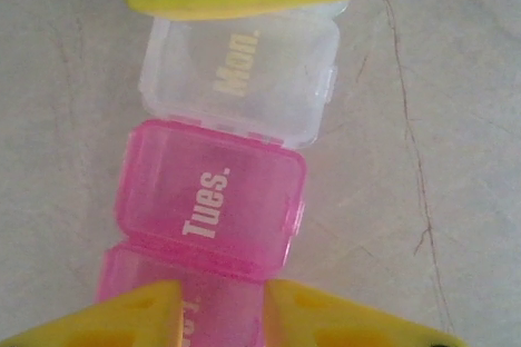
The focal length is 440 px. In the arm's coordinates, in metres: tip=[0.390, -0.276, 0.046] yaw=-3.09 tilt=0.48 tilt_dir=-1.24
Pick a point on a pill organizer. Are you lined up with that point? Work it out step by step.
Pill organizer: pixel (237, 91)
Going straight down, the gripper lands at: (224, 300)
Offset right in the picture ≈ 0.002 m
Offset up in the picture ≈ 0.045 m
Picture right, in the arm's axes = (cos(yaw), sin(yaw)) = (cos(-3.09), sin(-3.09)) = (-0.999, -0.052)
Picture up, in the arm's axes = (-sin(yaw), cos(yaw)) = (0.052, -0.999)
Move = offset right × picture right + offset up × picture up = 0.002 × (-0.999, -0.052) + 0.045 × (0.052, -0.999) = (0.000, -0.045) m
New position = tip + move = (0.390, -0.276) + (0.000, -0.045) = (0.390, -0.321) m
Length of the move = √(0.000² + (-0.045)²) = 0.045 m
Lined up (within 0.02 m)? 0.045 ≥ 0.02, so no
